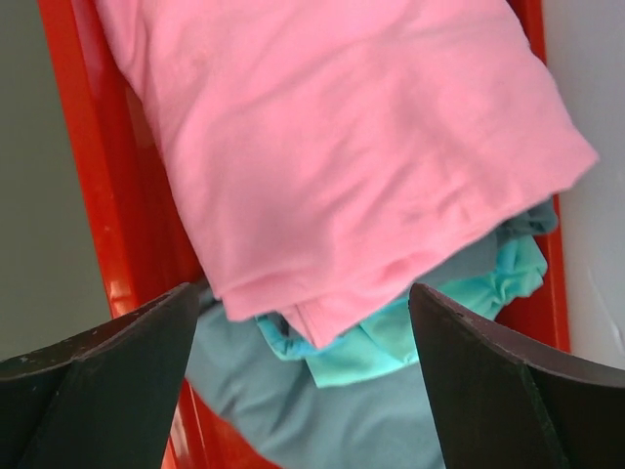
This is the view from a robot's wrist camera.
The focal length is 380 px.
In this photo, is the red tray at (144, 251) on the right or the left side of the gripper?
=> Left.
I need the image direction: is the pink cloth at (346, 141) up or down from the red tray at (144, 251) in this shot?
=> Up.
On the image's horizontal axis, does the pink cloth at (346, 141) fall left or right of the red tray at (144, 251)?
=> Right.
